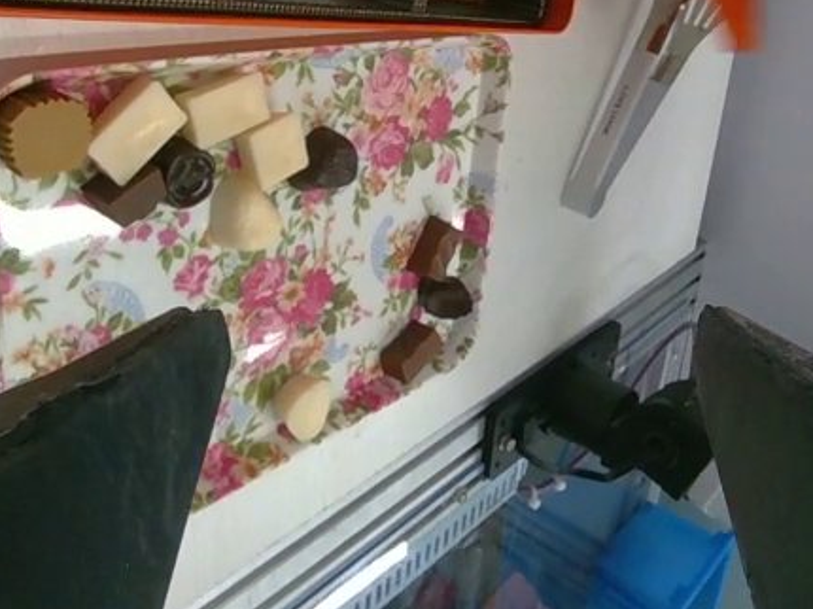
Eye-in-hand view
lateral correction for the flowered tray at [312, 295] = Left
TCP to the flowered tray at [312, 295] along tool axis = 6.0 inches
